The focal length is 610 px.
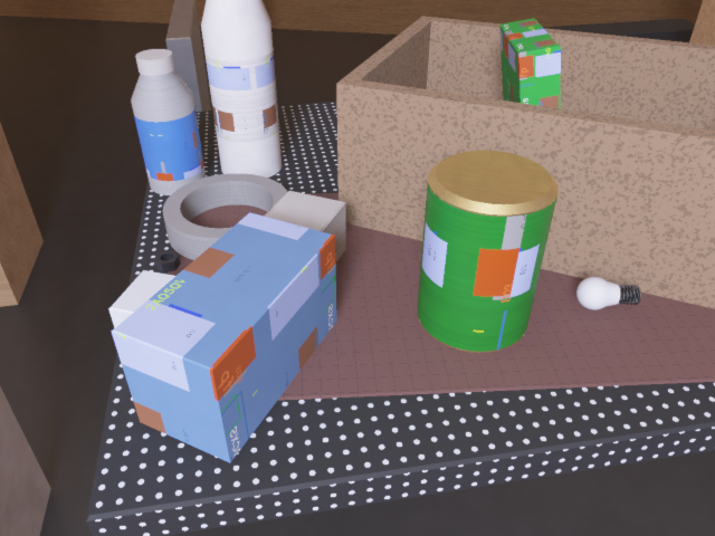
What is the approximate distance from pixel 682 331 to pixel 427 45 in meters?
0.345

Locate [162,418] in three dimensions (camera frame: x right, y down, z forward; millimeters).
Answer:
(-107, 82, 332)

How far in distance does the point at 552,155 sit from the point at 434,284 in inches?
4.96

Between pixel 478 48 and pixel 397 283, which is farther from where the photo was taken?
pixel 478 48

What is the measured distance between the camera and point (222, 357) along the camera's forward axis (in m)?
0.290

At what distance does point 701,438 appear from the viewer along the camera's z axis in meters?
0.361

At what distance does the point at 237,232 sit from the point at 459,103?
0.579 ft

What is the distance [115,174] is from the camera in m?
2.044

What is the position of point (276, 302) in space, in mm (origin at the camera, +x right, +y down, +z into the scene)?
(-43, 18, 326)

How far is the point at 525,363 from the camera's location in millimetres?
389

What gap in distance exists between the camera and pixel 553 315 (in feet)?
1.398

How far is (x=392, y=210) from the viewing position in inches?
19.44

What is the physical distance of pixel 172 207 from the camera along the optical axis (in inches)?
19.45

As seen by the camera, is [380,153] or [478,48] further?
[478,48]

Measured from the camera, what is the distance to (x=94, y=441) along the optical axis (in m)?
1.169

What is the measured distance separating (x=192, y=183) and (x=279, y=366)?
23.8cm
